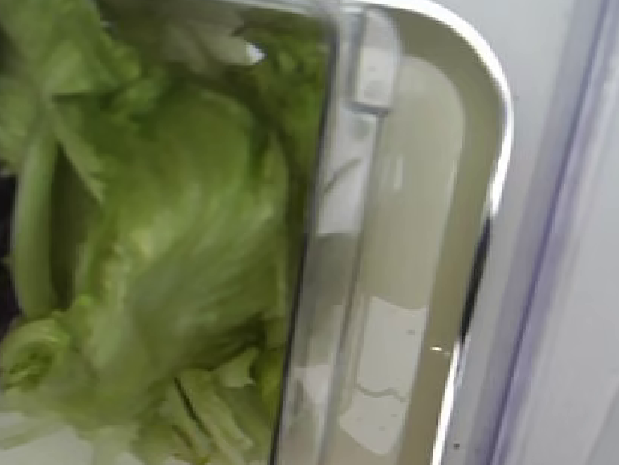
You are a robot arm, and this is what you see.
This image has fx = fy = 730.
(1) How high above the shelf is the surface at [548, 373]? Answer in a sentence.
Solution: Its height is 0.000 m.
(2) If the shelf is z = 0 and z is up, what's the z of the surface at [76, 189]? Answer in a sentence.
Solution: It's 0.030 m up.
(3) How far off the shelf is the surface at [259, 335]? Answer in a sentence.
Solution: It's 0.035 m up.
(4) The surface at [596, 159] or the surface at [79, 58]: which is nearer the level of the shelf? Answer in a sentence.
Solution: It's the surface at [596, 159].
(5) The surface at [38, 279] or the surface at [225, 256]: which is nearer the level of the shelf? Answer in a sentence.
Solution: The surface at [38, 279] is lower.
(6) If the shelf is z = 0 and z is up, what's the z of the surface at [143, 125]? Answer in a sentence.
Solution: It's 0.065 m up.
